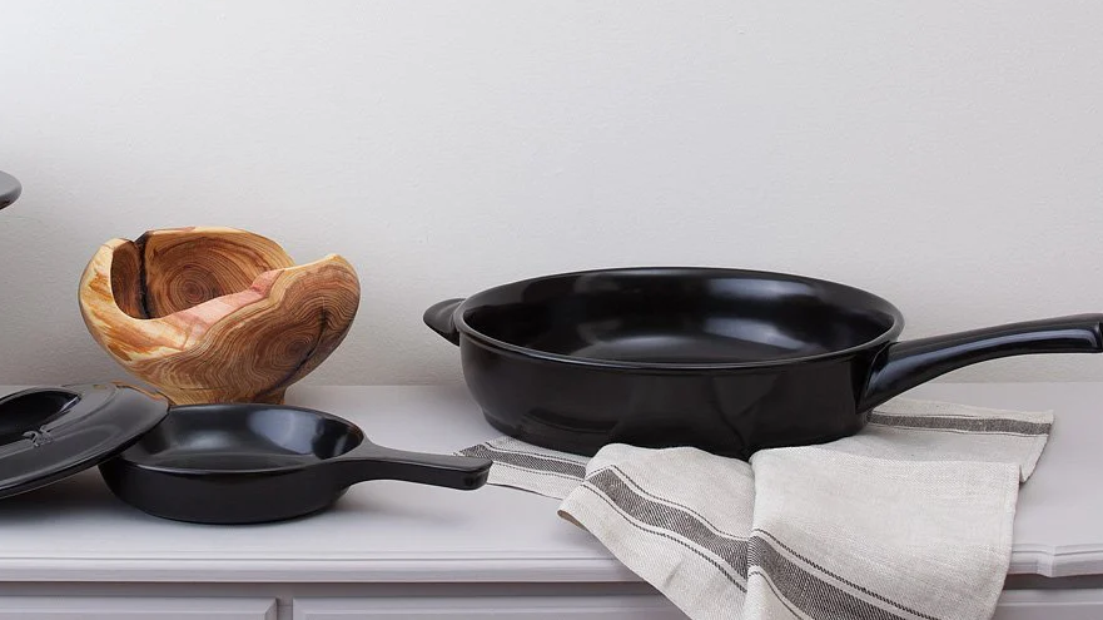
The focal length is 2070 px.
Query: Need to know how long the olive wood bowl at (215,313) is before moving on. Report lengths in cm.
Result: 19.7 cm
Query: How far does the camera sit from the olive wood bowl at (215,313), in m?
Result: 1.473 m
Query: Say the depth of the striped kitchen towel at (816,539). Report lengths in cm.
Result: 127.7 cm
